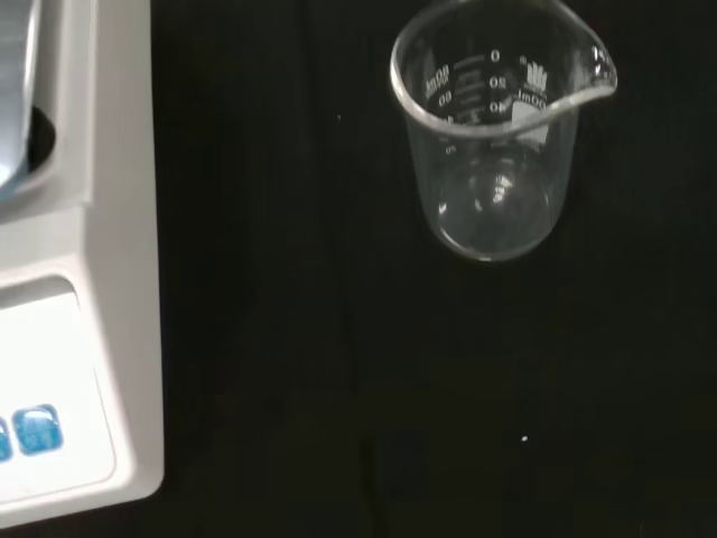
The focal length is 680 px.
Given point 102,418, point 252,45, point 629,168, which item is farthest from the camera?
point 252,45

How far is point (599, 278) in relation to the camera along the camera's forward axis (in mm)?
231

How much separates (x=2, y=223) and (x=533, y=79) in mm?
164

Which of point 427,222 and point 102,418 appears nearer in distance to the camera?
point 102,418

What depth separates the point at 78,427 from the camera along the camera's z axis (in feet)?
0.650

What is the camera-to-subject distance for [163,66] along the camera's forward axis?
1.005 feet

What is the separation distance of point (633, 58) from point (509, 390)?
0.144m

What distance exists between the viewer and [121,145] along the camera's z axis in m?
0.239

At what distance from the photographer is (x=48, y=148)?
20.8 centimetres

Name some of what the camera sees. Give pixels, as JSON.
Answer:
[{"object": "beaker", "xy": [495, 133]}]

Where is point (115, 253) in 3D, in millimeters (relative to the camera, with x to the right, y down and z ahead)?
(-77, -5, 216)

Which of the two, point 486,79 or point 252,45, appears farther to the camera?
point 252,45

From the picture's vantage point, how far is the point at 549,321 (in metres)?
0.227

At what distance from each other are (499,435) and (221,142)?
0.160m

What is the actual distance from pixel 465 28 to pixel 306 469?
143 mm

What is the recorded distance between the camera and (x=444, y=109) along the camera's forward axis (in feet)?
0.695

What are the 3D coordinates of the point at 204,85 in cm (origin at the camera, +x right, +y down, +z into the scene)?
(-6.8, -8.0, 29.7)

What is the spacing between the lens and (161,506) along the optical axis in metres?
0.218
